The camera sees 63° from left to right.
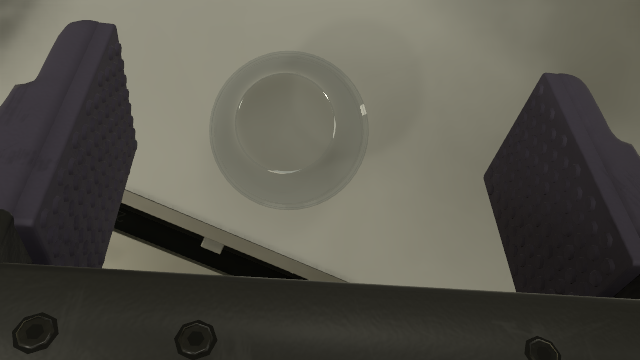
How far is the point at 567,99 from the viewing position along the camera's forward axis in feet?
0.379

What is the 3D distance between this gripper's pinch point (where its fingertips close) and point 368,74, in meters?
0.158

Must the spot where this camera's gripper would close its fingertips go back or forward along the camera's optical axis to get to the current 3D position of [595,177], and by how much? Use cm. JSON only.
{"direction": "back", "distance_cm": 3.0}

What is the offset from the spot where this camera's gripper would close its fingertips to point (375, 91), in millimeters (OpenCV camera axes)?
(28, -31, 153)

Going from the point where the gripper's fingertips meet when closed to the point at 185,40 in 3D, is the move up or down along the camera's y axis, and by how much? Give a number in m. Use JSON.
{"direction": "up", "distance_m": 0.054}

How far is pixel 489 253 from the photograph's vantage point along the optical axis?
30.9 cm

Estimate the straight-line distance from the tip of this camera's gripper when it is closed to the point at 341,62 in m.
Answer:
0.155

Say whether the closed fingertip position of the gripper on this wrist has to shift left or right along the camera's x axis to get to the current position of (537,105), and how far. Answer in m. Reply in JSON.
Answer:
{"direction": "right", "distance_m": 0.049}

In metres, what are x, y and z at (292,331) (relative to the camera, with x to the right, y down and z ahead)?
(-0.003, 0.018, 0.064)

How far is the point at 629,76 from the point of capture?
0.298 metres

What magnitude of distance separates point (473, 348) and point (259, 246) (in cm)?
23.2

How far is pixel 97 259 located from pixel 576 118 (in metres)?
0.105

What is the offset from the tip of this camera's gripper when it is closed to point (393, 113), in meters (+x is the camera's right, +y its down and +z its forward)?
(0.038, -0.019, 0.157)

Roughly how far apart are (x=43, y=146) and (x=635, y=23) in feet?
1.025

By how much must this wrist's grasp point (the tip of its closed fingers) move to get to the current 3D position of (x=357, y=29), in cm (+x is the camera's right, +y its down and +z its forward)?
(1.8, -6.2, 14.6)

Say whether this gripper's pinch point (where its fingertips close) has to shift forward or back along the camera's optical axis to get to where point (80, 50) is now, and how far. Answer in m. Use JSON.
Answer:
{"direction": "back", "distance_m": 0.029}

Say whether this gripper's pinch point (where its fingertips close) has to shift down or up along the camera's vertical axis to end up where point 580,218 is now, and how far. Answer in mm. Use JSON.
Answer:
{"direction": "down", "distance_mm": 25}

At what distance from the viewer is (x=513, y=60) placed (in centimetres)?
28.9

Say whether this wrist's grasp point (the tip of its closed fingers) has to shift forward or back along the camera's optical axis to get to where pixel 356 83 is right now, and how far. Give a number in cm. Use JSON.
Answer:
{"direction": "forward", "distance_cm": 15.1}

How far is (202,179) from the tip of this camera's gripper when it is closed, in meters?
0.166
